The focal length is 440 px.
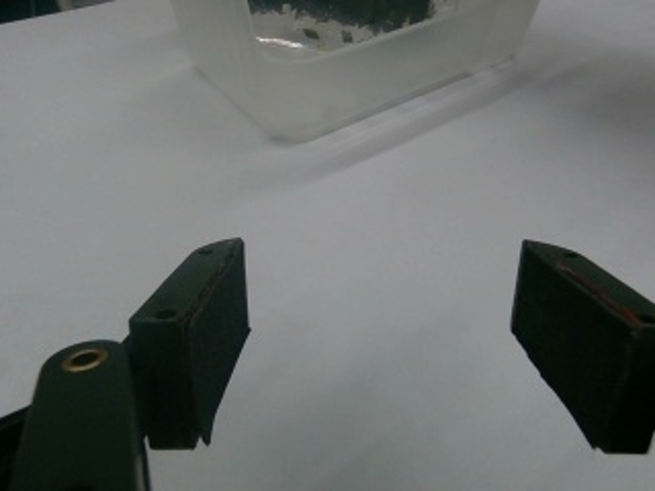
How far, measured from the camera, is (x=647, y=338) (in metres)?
0.065

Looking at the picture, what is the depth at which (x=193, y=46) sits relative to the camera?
0.910 ft

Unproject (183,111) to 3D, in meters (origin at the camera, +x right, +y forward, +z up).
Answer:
(-0.086, 0.267, 0.081)

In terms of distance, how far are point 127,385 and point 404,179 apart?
18.8 centimetres

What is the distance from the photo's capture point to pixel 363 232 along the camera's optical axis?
0.203m

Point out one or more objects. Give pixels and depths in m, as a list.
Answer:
- tray [355, 52]: 0.224 m

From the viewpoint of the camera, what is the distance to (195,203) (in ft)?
0.702

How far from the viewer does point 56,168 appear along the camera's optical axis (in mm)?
229

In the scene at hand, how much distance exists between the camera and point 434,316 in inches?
6.84

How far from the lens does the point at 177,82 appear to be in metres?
0.290

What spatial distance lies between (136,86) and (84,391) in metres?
0.270

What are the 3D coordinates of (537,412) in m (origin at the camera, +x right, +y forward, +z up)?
(0.071, 0.149, -0.057)

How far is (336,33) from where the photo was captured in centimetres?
34.3

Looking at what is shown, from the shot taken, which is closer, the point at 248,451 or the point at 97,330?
the point at 248,451

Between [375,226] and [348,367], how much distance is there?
72mm

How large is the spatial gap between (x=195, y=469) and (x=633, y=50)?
416 mm

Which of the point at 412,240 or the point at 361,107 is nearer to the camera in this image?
the point at 412,240
